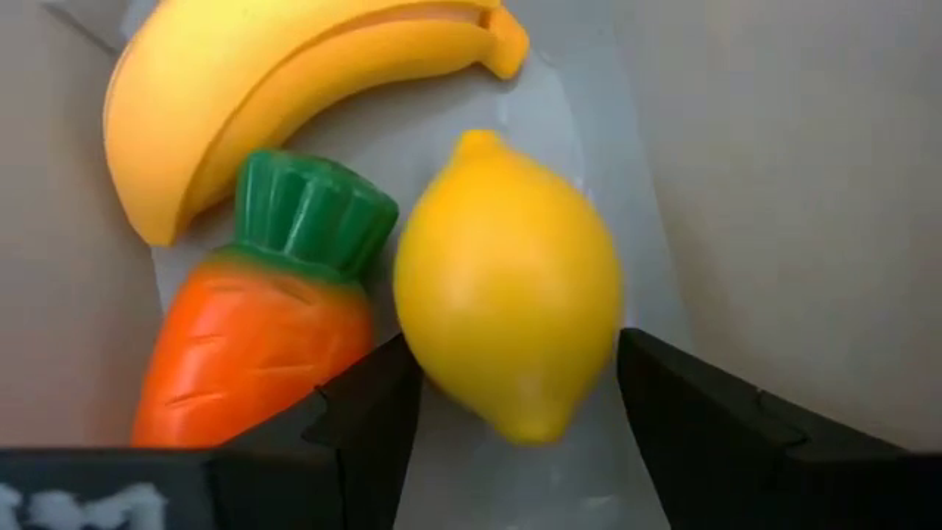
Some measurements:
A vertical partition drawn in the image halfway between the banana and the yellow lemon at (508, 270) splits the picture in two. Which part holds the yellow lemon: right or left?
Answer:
right
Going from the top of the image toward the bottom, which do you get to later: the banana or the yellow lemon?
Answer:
the yellow lemon
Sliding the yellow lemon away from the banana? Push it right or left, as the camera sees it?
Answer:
right
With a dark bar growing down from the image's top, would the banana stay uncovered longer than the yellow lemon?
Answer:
no
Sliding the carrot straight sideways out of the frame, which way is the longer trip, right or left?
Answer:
right
